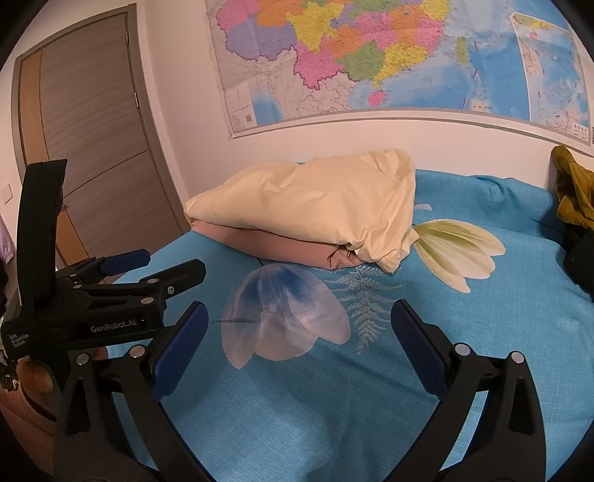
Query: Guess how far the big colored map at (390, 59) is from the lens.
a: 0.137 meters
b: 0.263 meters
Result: b
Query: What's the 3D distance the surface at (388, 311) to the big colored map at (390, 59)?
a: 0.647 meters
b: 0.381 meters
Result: b
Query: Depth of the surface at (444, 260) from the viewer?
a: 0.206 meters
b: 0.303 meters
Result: a
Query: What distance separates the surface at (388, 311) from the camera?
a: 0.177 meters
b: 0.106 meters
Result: a
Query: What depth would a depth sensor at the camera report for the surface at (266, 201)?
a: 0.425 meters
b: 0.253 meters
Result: b
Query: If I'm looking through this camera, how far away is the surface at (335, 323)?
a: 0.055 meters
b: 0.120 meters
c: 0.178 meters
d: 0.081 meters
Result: c
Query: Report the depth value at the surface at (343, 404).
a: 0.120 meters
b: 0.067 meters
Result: a
